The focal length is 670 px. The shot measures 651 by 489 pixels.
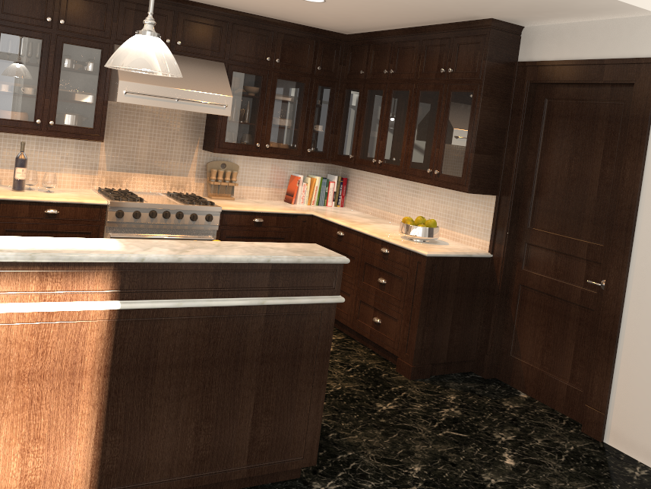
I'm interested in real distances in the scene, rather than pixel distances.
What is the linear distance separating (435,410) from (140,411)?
7.03ft

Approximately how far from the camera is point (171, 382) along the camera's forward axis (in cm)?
285

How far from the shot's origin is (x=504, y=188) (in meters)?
4.88

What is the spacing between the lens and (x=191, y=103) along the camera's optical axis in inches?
211

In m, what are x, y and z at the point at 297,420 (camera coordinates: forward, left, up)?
(3.20, 0.13, -0.80)

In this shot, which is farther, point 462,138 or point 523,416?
point 462,138

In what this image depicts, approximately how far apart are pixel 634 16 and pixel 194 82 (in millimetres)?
3323

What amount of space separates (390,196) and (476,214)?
1158mm

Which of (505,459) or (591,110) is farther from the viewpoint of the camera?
(591,110)

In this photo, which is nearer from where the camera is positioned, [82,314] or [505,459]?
[82,314]

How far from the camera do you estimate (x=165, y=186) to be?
6.02 m

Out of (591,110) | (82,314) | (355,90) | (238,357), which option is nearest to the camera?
(82,314)

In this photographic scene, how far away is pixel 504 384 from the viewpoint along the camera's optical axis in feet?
16.3

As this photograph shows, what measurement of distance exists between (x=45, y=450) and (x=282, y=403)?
99cm

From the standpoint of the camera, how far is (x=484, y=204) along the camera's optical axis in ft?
16.6

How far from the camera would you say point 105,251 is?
2632 millimetres

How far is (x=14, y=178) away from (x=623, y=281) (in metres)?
4.33

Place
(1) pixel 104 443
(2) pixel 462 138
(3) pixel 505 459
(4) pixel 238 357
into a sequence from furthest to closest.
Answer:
(2) pixel 462 138 → (3) pixel 505 459 → (4) pixel 238 357 → (1) pixel 104 443

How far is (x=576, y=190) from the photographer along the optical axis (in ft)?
14.6

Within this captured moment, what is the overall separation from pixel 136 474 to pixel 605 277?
290cm

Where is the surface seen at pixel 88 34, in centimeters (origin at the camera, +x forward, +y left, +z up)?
(515, 186, 164)

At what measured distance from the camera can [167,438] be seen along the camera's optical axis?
290 centimetres

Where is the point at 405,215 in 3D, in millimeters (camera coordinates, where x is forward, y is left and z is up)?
(5926, -706, 256)
